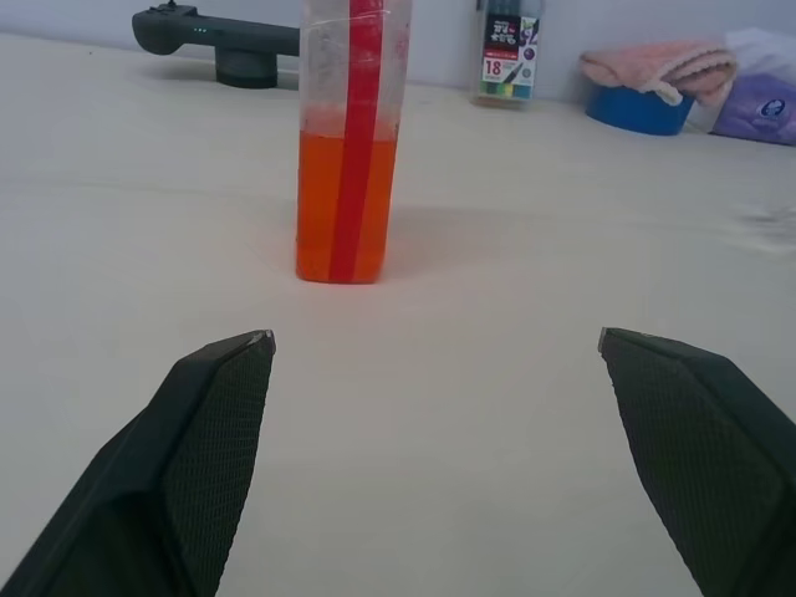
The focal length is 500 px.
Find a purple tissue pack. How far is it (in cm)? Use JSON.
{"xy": [759, 112], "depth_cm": 63.2}
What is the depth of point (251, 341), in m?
0.093
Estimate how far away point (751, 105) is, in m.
0.629
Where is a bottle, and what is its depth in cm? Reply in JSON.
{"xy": [355, 40], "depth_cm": 18.7}
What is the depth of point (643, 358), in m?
0.086
